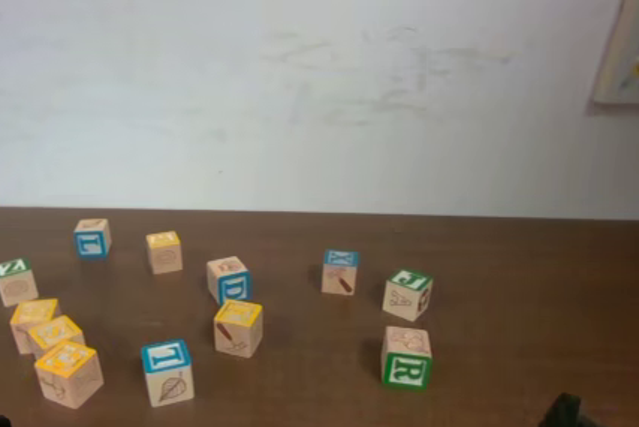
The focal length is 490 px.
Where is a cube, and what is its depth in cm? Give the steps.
Position in the image: (68, 367)
Endpoints: (46, 396), (92, 349)
Span in pixels = √((92 − 46)² + (396 − 349)²) = 66 px
Actual span ≈ 4.6 cm
Depth = focal length × actual span / span in pixels = 490 × 4.6 / 66 = 34.2 cm
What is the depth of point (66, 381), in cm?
32.2
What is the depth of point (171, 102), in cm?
57.2
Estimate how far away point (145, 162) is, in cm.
61.2
